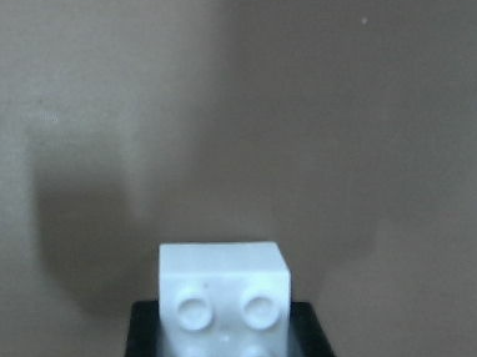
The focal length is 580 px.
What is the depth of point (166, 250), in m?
0.164
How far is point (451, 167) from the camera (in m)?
0.167
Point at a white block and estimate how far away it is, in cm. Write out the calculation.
Pixel: (225, 292)
Endpoints: (160, 317), (287, 317)
Span in the image = 287 - 160 = 127 px
Actual span ~ 3.3 cm
Depth = focal length * actual span / span in the image = 580 * 3.3 / 127 = 15.1 cm
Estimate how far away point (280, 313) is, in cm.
14.8
